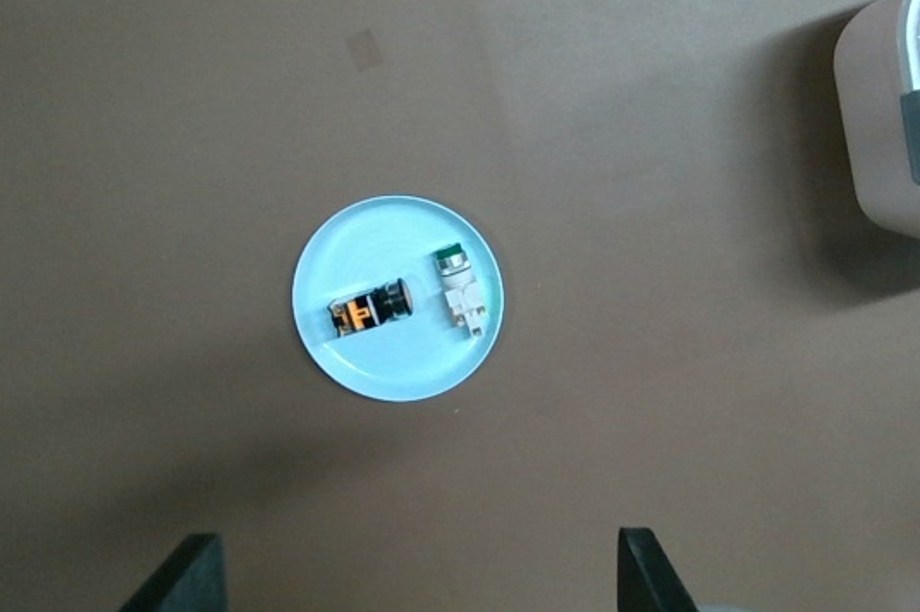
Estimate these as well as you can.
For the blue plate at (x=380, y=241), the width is 18.5 cm.
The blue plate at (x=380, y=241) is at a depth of 58.9 cm.
